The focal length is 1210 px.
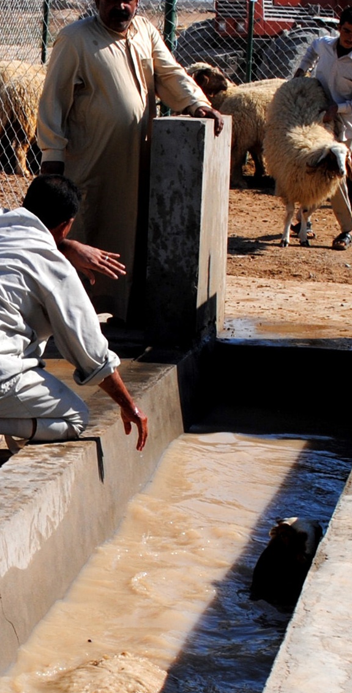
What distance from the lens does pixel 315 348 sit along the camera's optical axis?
709cm

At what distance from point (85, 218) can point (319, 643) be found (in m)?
3.93

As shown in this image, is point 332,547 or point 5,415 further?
point 5,415

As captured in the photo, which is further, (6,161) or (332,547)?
(6,161)

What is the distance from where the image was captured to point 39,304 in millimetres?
4556

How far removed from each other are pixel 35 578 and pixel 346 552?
1071 millimetres

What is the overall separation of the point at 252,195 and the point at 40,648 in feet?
34.1

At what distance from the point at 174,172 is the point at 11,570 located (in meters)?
3.20

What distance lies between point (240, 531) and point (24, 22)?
1144 cm

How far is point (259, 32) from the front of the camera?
18026 mm

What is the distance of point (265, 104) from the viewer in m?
14.0

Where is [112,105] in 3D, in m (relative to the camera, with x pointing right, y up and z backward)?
(-0.33, 1.26, -6.43)

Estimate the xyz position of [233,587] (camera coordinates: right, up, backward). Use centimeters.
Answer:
(22, -93, -465)

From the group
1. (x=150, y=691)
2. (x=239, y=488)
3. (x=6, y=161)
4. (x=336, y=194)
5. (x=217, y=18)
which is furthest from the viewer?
(x=217, y=18)

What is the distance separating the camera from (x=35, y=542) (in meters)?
4.06

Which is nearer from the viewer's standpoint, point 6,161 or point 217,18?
point 6,161

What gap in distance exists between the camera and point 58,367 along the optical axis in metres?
6.17

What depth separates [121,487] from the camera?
5236 mm

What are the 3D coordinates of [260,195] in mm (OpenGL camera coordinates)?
(959, 1712, -13953)

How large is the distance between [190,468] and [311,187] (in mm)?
4832

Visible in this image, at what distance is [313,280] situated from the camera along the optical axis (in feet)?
31.8

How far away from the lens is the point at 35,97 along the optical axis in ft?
45.6

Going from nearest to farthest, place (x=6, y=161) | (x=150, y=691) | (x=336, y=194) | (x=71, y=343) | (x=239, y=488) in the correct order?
1. (x=150, y=691)
2. (x=71, y=343)
3. (x=239, y=488)
4. (x=336, y=194)
5. (x=6, y=161)
